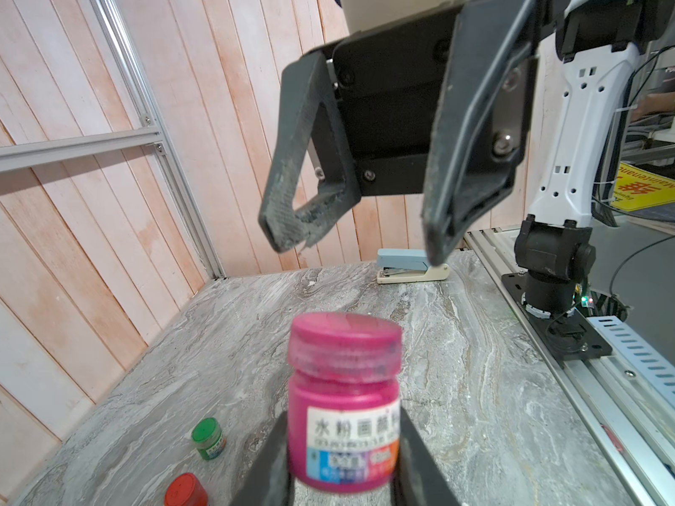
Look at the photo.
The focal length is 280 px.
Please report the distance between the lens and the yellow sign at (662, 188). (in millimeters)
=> 677 mm
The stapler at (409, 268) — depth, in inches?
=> 22.5 in
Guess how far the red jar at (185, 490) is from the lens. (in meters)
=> 0.295 m
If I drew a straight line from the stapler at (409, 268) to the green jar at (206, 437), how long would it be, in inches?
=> 16.5 in
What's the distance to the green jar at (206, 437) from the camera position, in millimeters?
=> 346 mm
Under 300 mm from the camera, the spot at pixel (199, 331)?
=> No
